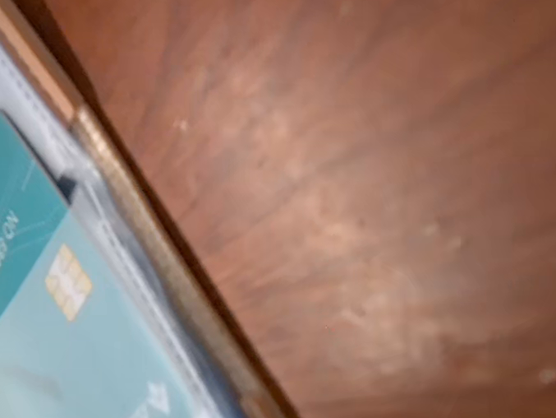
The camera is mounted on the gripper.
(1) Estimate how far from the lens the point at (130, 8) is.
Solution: approx. 0.068 m
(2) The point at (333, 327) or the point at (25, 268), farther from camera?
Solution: the point at (25, 268)
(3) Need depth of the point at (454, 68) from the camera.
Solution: approx. 0.052 m
